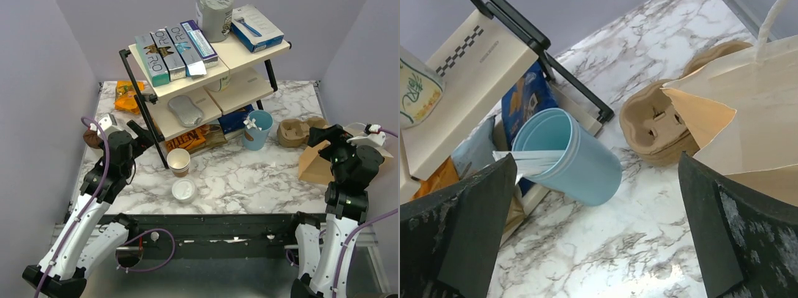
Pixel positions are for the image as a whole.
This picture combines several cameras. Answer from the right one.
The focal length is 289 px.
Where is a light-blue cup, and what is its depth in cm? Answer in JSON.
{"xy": [570, 159], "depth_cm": 38.0}
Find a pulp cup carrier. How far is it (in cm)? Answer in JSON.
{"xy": [653, 126], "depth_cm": 44.5}
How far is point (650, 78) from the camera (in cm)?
56.7
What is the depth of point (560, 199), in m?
0.53
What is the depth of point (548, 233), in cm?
50.9
